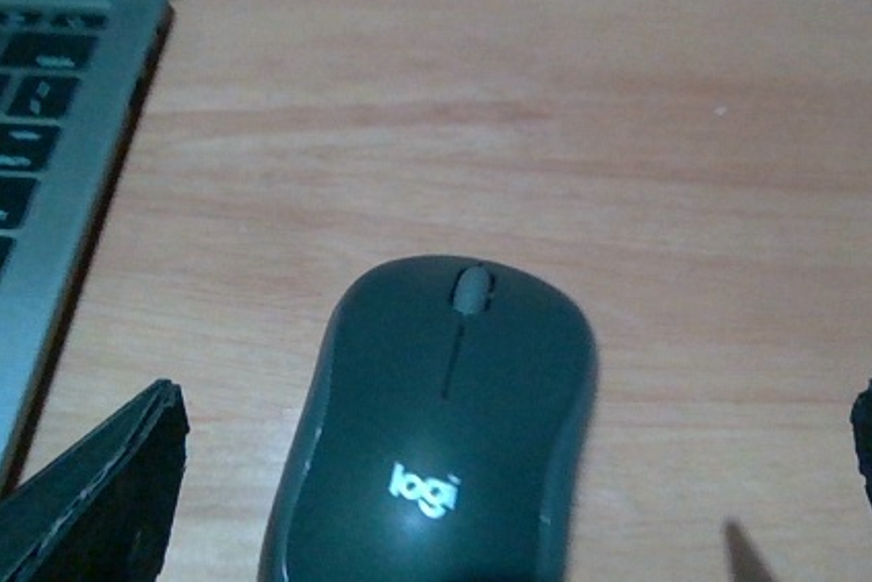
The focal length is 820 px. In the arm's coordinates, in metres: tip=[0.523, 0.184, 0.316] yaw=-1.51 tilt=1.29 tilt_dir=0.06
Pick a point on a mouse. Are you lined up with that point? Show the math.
Mouse: at (436, 436)
Spot straight below the gripper: (491, 572)
Offset right in the picture ≈ -0.010 m
Offset up in the picture ≈ 0.022 m
Picture right, in the arm's axes = (cos(yaw), sin(yaw)) = (cos(-1.51), sin(-1.51)) = (0.061, -0.998)
Picture up, in the arm's axes = (-sin(yaw), cos(yaw)) = (0.998, 0.061)
Move = offset right × picture right + offset up × picture up = -0.010 × (0.061, -0.998) + 0.022 × (0.998, 0.061) = (0.021, 0.011) m
New position = tip + move = (0.523, 0.184) + (0.021, 0.011) = (0.544, 0.195) m
Length of the move = √(0.021² + 0.011²) = 0.024 m
Lined up (within 0.02 m)? 0.024 ≥ 0.02, so no
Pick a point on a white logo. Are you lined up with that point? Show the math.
White logo: at (423, 488)
Spot straight below the gripper: (491, 572)
Offset right in the picture ≈ -0.011 m
Offset up in the picture ≈ 0.012 m
Picture right, in the arm's axes = (cos(yaw), sin(yaw)) = (cos(-1.51), sin(-1.51)) = (0.061, -0.998)
Picture up, in the arm's axes = (-sin(yaw), cos(yaw)) = (0.998, 0.061)
Move = offset right × picture right + offset up × picture up = -0.011 × (0.061, -0.998) + 0.012 × (0.998, 0.061) = (0.011, 0.012) m
New position = tip + move = (0.523, 0.184) + (0.011, 0.012) = (0.534, 0.196) m
Length of the move = √(0.011² + 0.012²) = 0.016 m
Lined up (within 0.02 m)? 0.016 < 0.02, so yes
